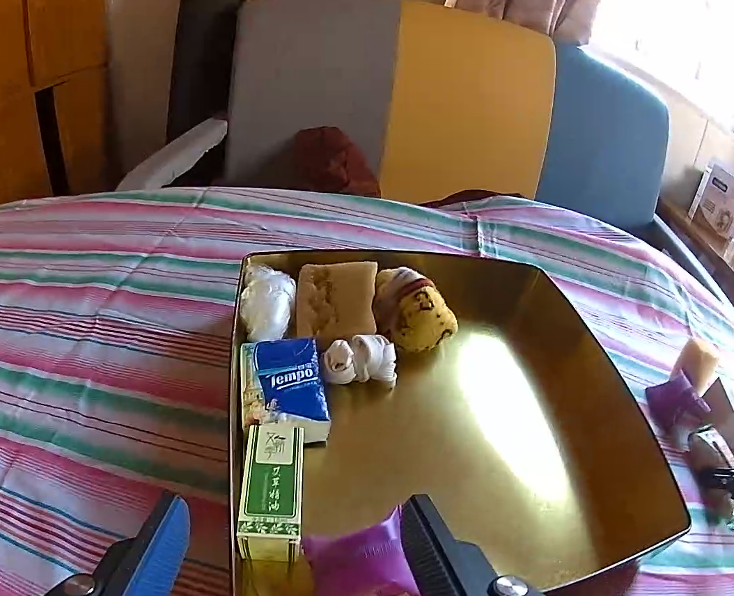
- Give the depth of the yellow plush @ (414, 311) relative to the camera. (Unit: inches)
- 12.2 in
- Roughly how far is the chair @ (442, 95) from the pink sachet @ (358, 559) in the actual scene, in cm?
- 97.5 cm
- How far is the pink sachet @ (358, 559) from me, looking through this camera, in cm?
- 17.0 cm
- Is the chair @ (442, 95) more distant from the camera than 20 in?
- yep
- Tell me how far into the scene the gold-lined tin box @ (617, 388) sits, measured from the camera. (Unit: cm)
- 28.5 cm
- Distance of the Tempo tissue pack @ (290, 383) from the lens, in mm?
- 260 mm
